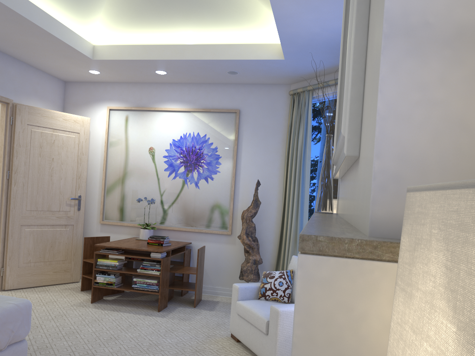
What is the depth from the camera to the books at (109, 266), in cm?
422.5
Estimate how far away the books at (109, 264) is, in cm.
423.0
